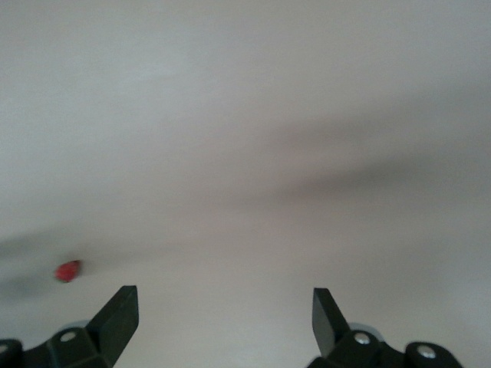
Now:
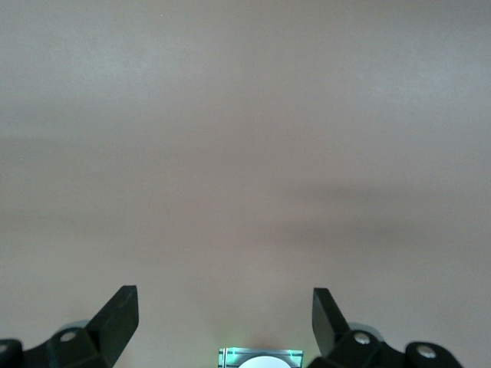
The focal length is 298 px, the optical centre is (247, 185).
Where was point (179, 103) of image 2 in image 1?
[341, 109]
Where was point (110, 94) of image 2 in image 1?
[247, 126]
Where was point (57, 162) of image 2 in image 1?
[199, 227]
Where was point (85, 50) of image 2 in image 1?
[204, 80]
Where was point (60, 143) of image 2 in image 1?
[198, 204]
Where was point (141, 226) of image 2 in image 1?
[316, 277]
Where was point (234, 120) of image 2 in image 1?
[423, 110]
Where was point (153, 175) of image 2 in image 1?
[321, 212]
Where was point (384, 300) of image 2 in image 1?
out of view
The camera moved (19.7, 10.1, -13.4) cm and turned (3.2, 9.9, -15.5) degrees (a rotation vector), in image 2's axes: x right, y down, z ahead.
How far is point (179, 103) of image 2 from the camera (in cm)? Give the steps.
Match in image 1: (341, 109)
Lens distortion: small
Without the rotation = (341, 109) rotated by (-3.2, -9.9, 15.5) degrees = (300, 149)
Parallax in x = 300 - 179 = 121 px
Pixels from centre = 300 - 247 = 53 px
Depth = (focal length * move right - pixels from centre * move ahead) / parallax = (298 * 19.7 - 53 * (-13.4)) / 121 = (5870.6 - (-710.2)) / 121 = 6580.8 / 121 = 54.4 cm
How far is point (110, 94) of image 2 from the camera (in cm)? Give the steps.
Match in image 1: (247, 126)
Lens distortion: small
Without the rotation = (247, 126) rotated by (-3.2, -9.9, 15.5) degrees = (210, 138)
Parallax in x = 210 - 110 = 100 px
Pixels from centre = 210 - 247 = -37 px
Depth = (focal length * move right - pixels from centre * move ahead) / parallax = (298 * 19.7 - (-37) * (-13.4)) / 100 = (5870.6 - 495.8) / 100 = 5374.8 / 100 = 53.7 cm
